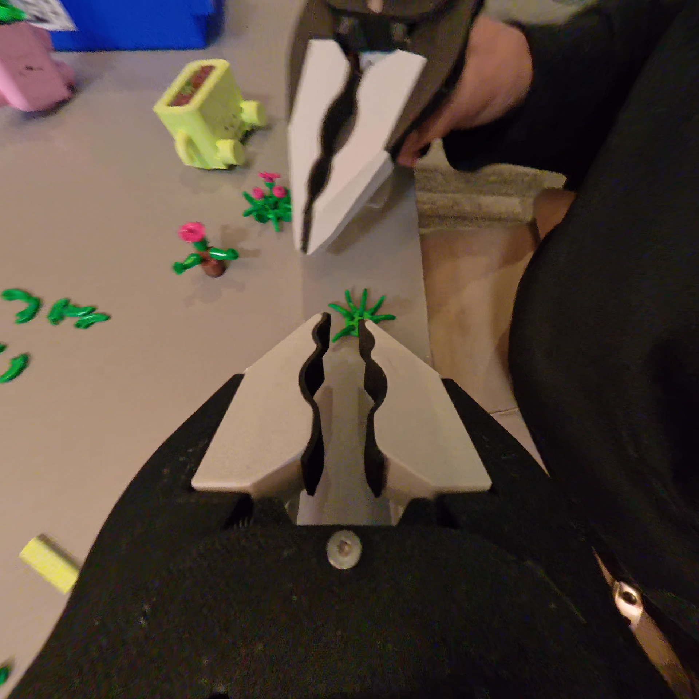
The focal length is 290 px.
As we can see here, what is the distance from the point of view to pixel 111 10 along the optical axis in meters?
0.26

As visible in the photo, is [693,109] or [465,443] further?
[693,109]

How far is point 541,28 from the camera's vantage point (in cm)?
19.5

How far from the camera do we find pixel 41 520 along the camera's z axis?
151 millimetres

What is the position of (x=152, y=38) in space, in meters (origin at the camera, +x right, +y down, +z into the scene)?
(-0.190, -0.301, 0.283)

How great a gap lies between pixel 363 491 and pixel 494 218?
4.165 feet

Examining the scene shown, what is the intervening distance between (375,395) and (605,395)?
0.430ft

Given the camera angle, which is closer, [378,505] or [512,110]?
[378,505]

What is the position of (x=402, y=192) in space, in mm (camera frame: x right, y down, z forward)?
(44, -130, 243)

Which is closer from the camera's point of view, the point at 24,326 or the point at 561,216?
the point at 24,326

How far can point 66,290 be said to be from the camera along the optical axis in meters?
0.20

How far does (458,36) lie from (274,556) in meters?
0.20

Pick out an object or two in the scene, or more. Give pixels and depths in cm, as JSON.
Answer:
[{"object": "table", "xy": [255, 328], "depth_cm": 19.5}, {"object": "blue box", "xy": [132, 22], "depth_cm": 27.1}]

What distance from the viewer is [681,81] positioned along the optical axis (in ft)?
0.48

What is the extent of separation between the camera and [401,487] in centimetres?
7.0

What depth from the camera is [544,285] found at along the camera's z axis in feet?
0.62

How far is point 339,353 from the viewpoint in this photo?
0.628 ft

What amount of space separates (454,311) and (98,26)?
417mm
